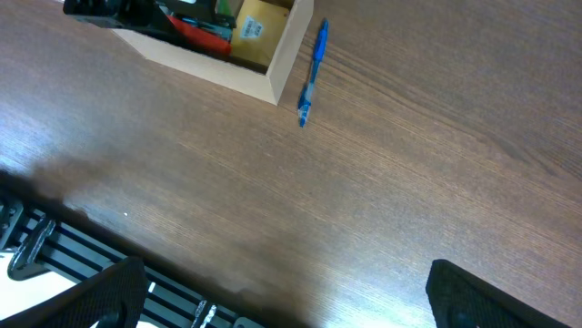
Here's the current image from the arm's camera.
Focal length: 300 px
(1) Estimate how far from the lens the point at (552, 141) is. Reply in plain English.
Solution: About 36.9 cm from the camera.
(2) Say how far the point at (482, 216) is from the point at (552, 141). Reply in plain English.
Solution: I get 13.0 cm.
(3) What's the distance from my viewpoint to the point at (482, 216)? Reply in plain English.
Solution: It's about 36.6 cm away.
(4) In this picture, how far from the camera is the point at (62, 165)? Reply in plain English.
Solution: I'd estimate 39.4 cm.
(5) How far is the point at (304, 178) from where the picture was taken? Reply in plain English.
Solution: Estimated at 37.9 cm.
